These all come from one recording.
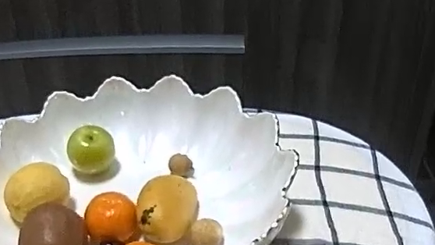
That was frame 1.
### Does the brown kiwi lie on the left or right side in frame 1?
Left

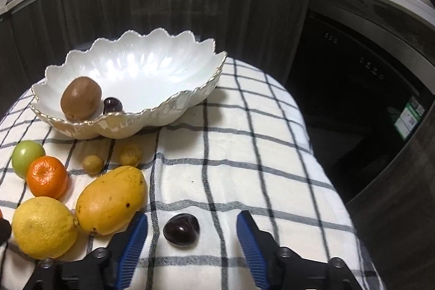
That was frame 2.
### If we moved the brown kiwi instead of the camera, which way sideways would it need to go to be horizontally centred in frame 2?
Right

